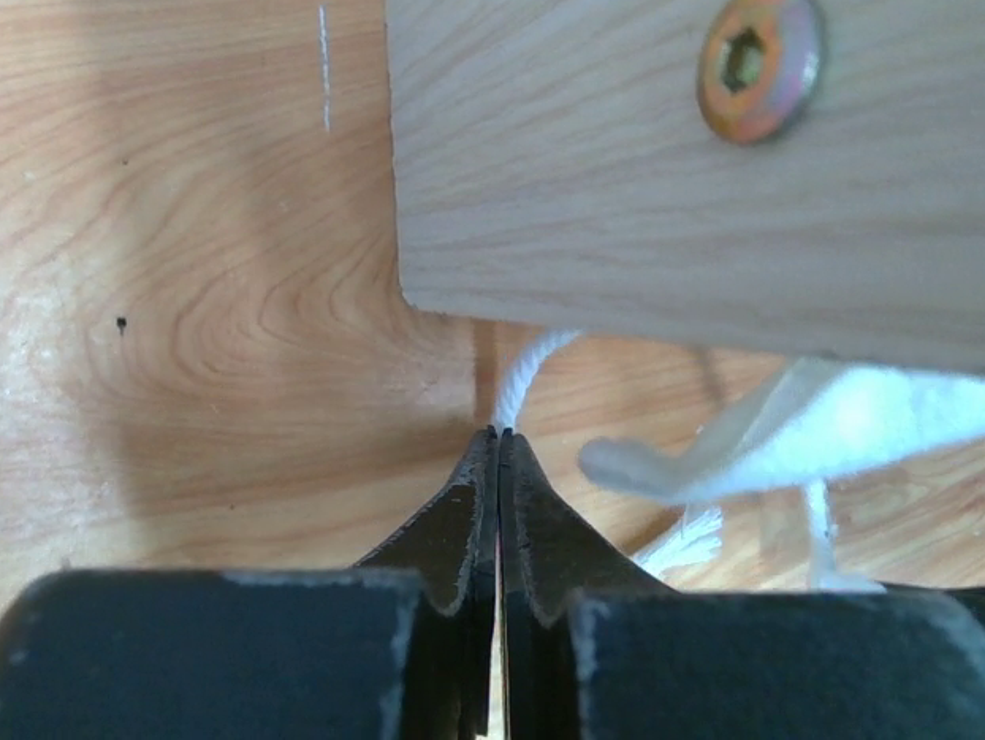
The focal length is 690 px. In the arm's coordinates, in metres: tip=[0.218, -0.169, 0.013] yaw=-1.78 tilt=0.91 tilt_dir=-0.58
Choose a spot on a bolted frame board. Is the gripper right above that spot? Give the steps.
Bolted frame board: at (805, 202)
Spot straight below the gripper: (487, 441)
Error right in the image ≈ -0.017 m (measured in the arm's xy plane; from this camera angle, the point appears right of the landing spot)
Error up in the image ≈ 0.037 m
Image right, in the arm's axes = (cos(yaw), sin(yaw)) = (cos(-1.78), sin(-1.78)) = (-0.208, -0.978)
Image up, in the arm's axes = (-sin(yaw), cos(yaw)) = (0.978, -0.208)
Move = error right × image right + error up × image up = -0.017 × (-0.208, -0.978) + 0.037 × (0.978, -0.208) = (0.040, 0.009) m
Goal = tip + move = (0.218, -0.169) + (0.040, 0.009) = (0.258, -0.160) m
Distance to move = √(0.040² + 0.009²) = 0.041 m
Lined up (within 0.02 m)? 0.041 ≥ 0.02, so no
